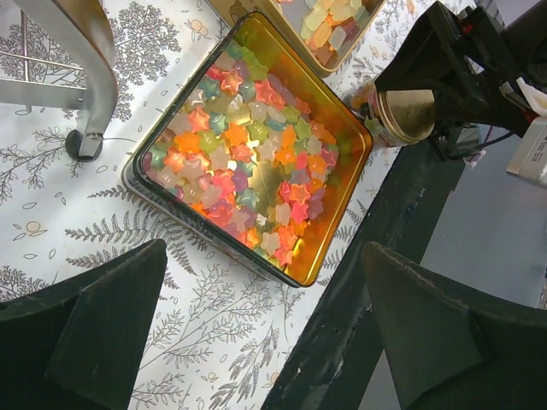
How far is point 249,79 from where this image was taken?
0.309m

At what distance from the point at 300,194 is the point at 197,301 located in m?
0.138

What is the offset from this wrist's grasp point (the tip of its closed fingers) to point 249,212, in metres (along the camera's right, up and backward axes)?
(-0.014, 0.014, -0.146)

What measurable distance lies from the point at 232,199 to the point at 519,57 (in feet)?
0.789

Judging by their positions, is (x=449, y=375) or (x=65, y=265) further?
(x=65, y=265)

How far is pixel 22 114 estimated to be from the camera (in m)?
0.221

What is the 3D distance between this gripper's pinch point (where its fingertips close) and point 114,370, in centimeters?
7.3

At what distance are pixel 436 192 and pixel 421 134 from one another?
0.597 feet

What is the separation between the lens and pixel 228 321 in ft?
0.961

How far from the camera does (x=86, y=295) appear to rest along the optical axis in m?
0.086

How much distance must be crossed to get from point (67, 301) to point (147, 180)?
14.2cm

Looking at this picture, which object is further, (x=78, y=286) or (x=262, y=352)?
(x=262, y=352)

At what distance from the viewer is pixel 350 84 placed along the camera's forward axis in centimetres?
40.3

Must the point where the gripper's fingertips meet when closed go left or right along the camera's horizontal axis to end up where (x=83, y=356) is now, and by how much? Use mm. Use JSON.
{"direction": "left", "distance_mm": 45}

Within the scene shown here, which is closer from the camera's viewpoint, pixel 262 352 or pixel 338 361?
pixel 262 352

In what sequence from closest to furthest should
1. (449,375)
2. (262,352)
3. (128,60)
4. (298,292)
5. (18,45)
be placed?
(449,375) < (18,45) < (128,60) < (262,352) < (298,292)

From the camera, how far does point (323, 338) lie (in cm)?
35.4

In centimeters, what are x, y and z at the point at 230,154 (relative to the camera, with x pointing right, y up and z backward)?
(-3.2, 4.7, -29.5)

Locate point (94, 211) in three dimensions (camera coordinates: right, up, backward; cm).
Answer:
(-12.5, -0.2, -24.1)

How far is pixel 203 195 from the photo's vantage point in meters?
0.272

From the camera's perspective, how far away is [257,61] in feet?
1.027

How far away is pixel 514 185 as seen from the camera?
0.650 metres

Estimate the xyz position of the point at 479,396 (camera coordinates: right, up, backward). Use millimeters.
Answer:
(45, -40, -71)

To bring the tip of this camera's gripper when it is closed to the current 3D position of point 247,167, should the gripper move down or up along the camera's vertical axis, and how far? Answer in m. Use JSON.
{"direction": "up", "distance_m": 0.054}

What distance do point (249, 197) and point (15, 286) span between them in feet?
0.585

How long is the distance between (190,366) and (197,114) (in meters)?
0.206

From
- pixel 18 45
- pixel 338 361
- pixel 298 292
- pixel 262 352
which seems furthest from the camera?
pixel 338 361
